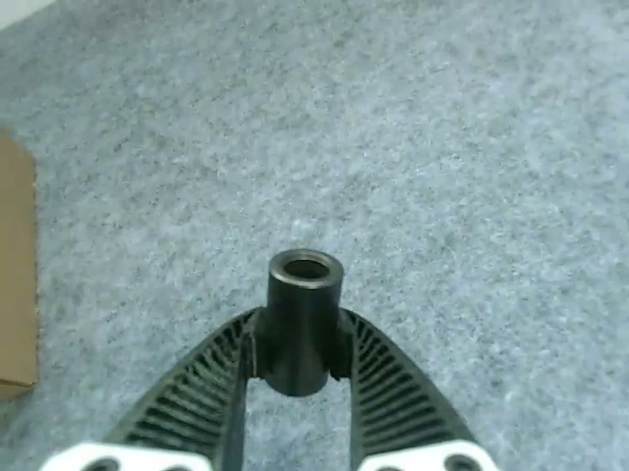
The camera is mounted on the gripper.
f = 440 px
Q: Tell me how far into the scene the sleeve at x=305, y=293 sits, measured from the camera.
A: 10.6 cm
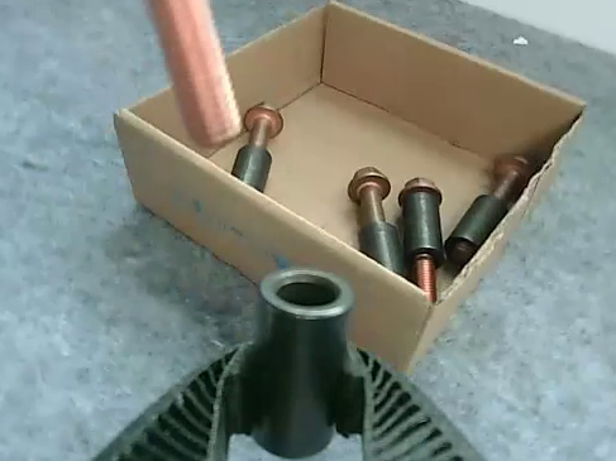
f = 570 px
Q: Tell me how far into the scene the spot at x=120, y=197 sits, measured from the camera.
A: 27.9 cm
